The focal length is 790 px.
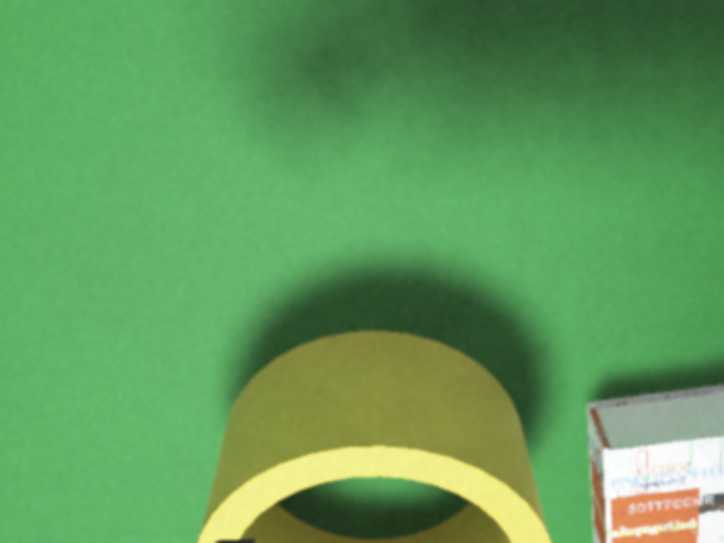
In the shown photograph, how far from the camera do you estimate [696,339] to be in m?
0.225

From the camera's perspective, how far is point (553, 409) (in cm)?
23.8

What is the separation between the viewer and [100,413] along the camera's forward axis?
0.241m

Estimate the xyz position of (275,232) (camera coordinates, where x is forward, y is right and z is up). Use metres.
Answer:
(0.209, -0.023, 0.010)

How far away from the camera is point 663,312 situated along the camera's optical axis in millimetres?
221

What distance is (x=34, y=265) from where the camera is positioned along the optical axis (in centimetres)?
21.5

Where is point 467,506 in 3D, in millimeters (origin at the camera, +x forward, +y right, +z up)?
(258, 35, -77)

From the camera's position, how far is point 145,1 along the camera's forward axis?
18.0 cm

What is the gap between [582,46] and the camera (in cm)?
18.4

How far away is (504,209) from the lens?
20.6cm

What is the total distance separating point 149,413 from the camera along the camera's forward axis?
24.0cm
